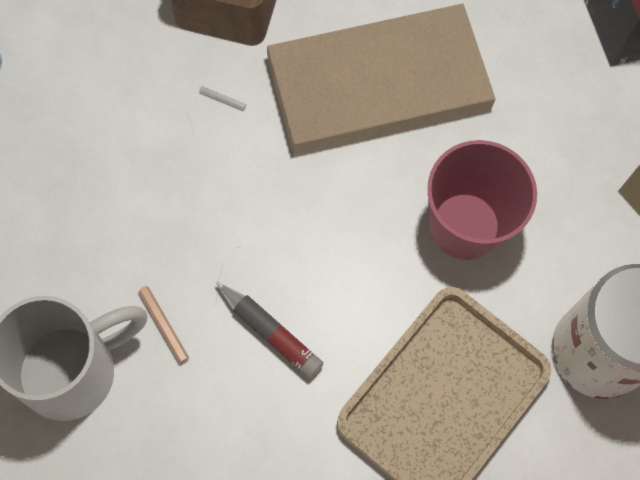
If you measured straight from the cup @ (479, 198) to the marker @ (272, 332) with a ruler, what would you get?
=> 0.196 m.
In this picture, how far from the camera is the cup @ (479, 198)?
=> 0.854 m.
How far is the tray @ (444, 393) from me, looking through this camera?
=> 0.806 m.
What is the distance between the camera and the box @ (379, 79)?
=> 0.860 m.
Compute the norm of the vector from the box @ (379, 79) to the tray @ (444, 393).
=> 0.251 m.
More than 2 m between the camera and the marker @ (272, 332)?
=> No.
